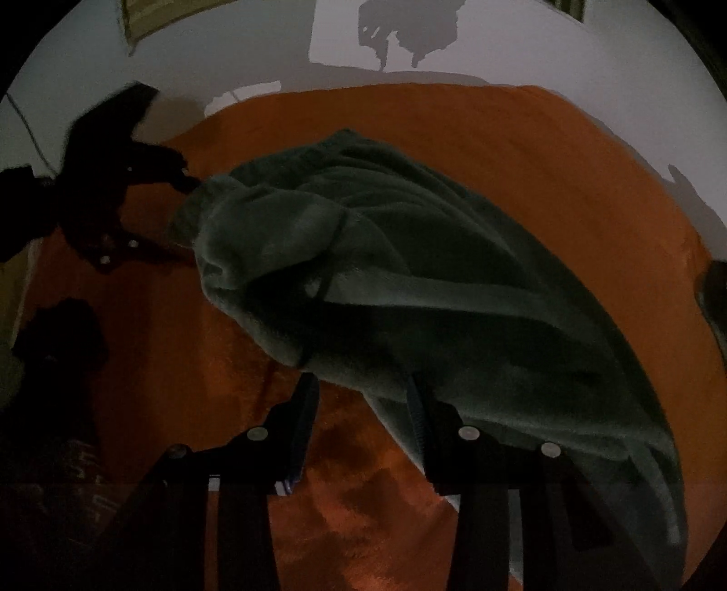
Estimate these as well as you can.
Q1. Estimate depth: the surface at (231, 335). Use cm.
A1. approximately 21.4 cm

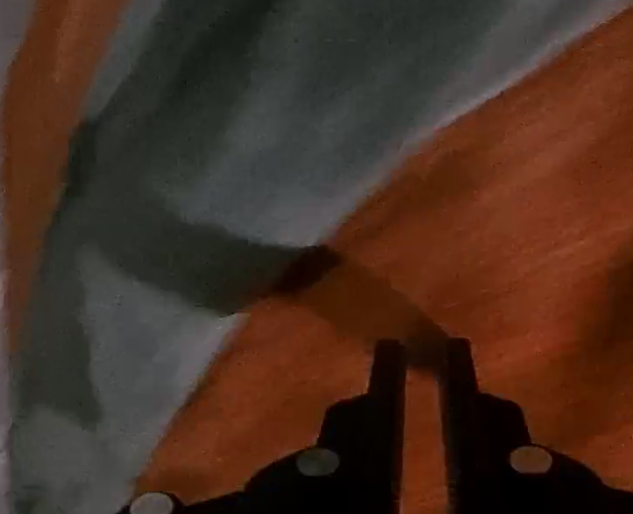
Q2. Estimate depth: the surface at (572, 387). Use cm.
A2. approximately 11.4 cm

